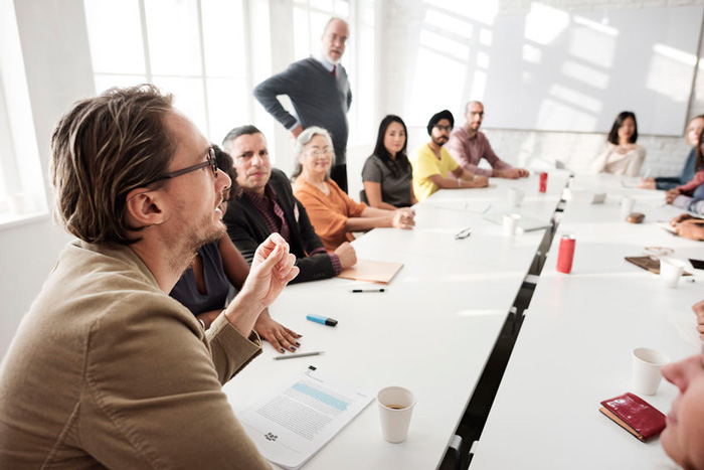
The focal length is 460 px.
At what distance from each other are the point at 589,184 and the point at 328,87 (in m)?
2.33

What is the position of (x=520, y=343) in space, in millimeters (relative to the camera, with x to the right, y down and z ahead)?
(484, 312, 1325)

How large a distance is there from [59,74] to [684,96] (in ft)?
18.8

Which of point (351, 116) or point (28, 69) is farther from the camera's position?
point (351, 116)

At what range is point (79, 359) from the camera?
589 mm

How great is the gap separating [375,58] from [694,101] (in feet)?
12.1

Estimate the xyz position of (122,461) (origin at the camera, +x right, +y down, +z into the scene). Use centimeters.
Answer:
(-29, 29, 59)

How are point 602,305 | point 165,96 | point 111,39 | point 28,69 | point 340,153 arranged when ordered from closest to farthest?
point 165,96 < point 602,305 < point 28,69 < point 111,39 < point 340,153

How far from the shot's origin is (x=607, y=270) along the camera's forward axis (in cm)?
192

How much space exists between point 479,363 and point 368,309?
0.43 m

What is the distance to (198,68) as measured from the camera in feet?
11.8

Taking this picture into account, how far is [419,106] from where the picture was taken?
624cm

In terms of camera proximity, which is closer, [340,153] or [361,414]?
[361,414]

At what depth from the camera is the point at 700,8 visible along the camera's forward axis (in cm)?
474

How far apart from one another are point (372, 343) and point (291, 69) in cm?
279

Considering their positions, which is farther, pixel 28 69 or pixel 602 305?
pixel 28 69

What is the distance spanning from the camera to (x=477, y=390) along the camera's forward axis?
6.59 ft

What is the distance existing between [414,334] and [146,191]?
0.88 meters

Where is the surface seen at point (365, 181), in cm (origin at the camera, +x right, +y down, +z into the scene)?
(10, -39, 340)

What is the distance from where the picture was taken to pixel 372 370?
1190 millimetres

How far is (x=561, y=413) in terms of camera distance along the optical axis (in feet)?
3.38

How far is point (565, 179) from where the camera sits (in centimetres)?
416

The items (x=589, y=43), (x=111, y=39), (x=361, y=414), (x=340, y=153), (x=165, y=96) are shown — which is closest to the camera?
(x=165, y=96)
